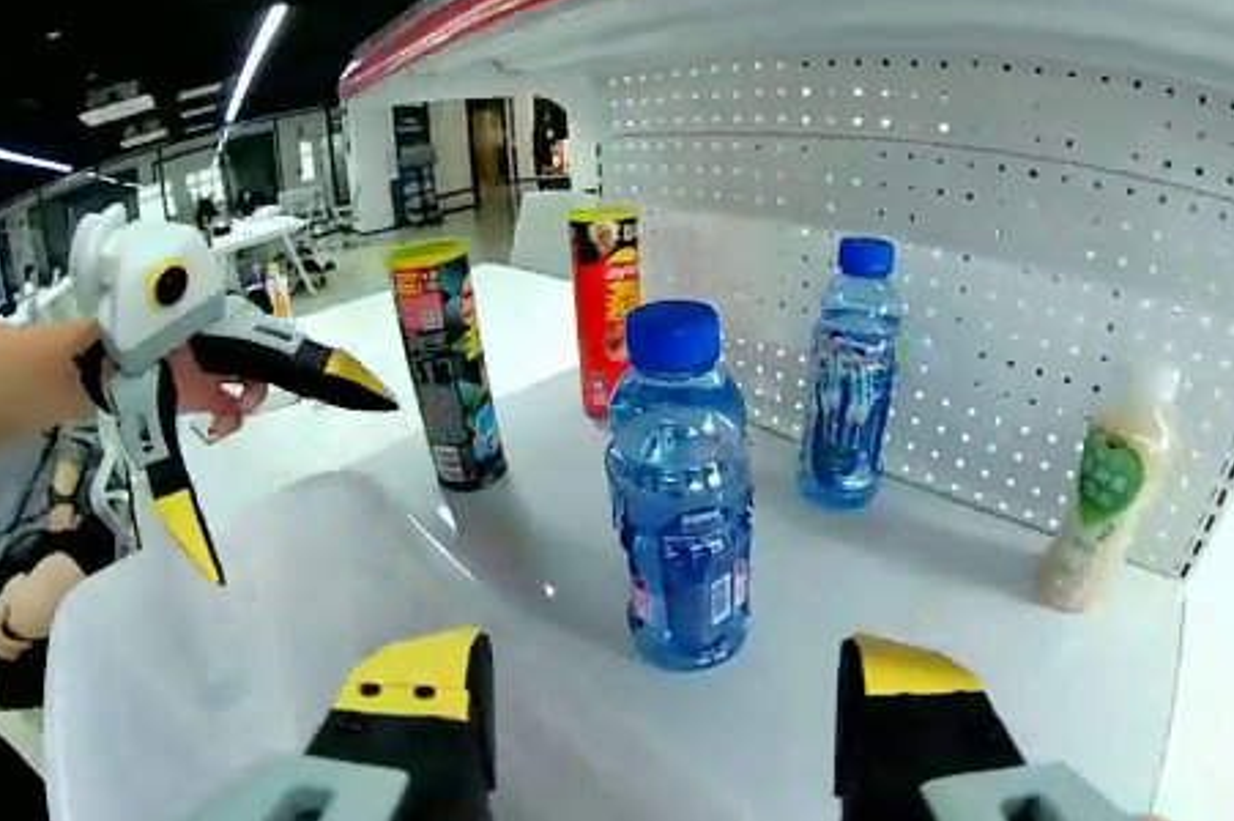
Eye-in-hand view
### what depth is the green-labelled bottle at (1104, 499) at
27.3 cm

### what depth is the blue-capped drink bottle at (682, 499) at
24.6 cm

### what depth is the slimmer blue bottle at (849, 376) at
38.9 cm

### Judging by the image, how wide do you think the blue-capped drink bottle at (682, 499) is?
6.4 cm

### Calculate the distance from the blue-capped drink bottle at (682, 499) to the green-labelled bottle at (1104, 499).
26.2 cm

